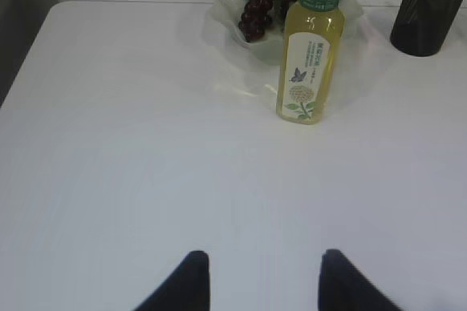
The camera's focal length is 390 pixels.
Prompt: What vertical jog, in the gripper frame, puts the fingertips in line with the bottle at (314, 22)? Tell me briefly.
Response: Moving 7.2 cm up aligns it.

Prompt: teleop check: sideways distance from claw to the bottle at (314, 22)? Tell me briefly.
Response: For the bottle at (314, 22): 5.3 cm right.

Prompt: After a 66 cm push forward along its pointing axis, is the end effector still shy of the bottle at (314, 22)? True or false?
Response: false

